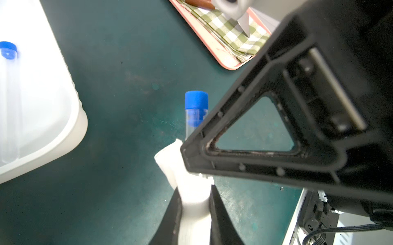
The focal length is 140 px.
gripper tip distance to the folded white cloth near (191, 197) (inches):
0.5
